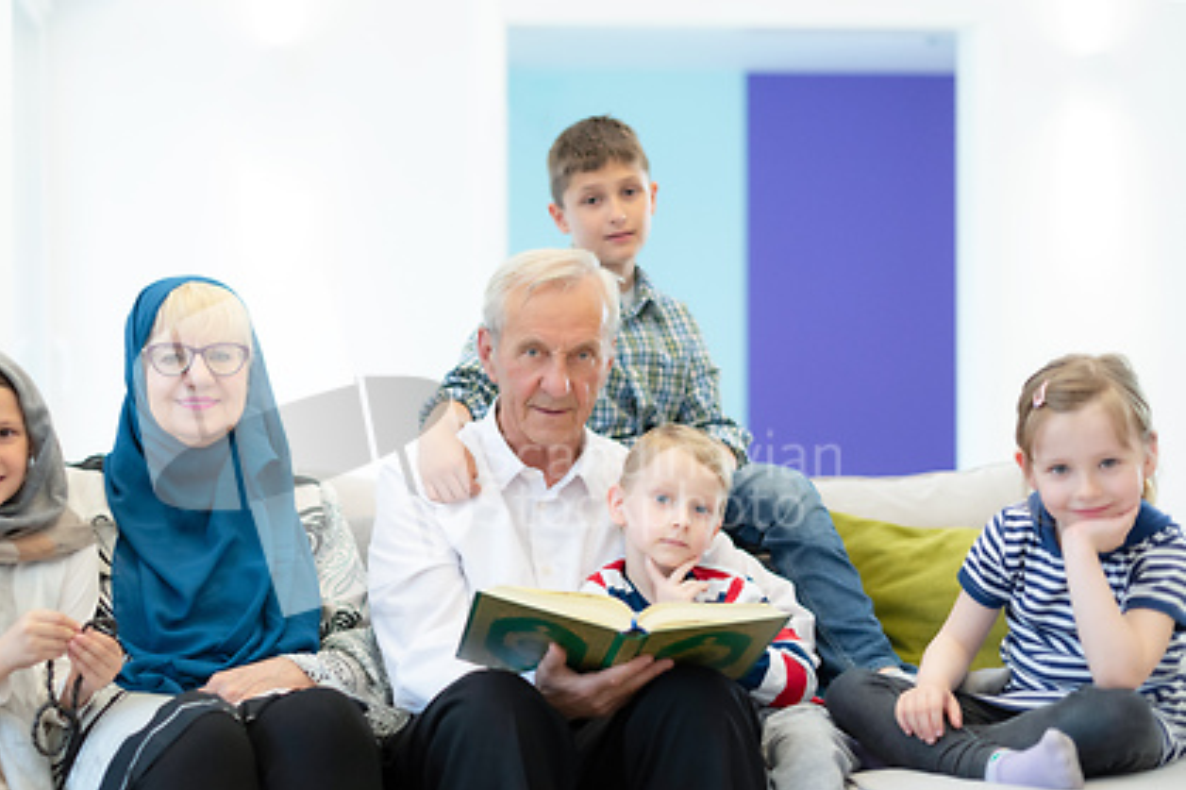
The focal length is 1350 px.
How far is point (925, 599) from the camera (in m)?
2.574
